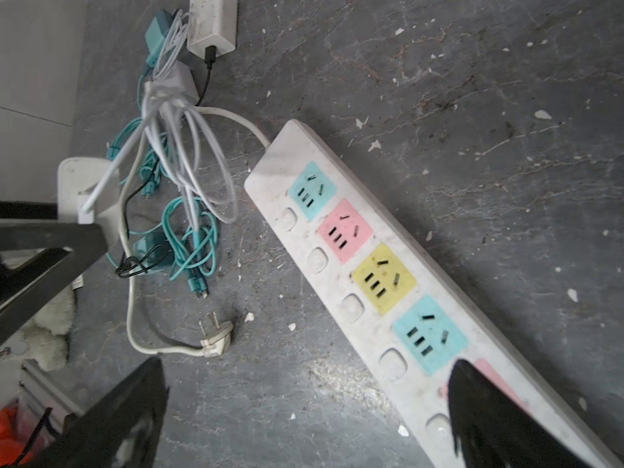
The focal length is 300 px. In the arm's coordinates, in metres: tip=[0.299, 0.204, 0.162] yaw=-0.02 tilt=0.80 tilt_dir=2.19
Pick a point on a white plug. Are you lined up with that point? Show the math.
White plug: at (212, 29)
Spot straight below the gripper: (407, 309)
Gap right in the image ≈ -0.196 m
Gap up in the image ≈ 0.254 m
Image right, in the arm's axes = (cos(yaw), sin(yaw)) = (cos(-0.02), sin(-0.02)) = (1.000, -0.020)
Image up, in the arm's axes = (-sin(yaw), cos(yaw)) = (0.020, 1.000)
Move = gap right × image right + gap up × image up = -0.196 × (1.000, -0.020) + 0.254 × (0.020, 1.000) = (-0.191, 0.258) m
Goal = tip + move = (0.299, 0.204) + (-0.191, 0.258) = (0.108, 0.462) m
Length of the move = √((-0.191)² + 0.258²) = 0.321 m
Lined up (within 0.02 m)? 0.321 ≥ 0.02, so no
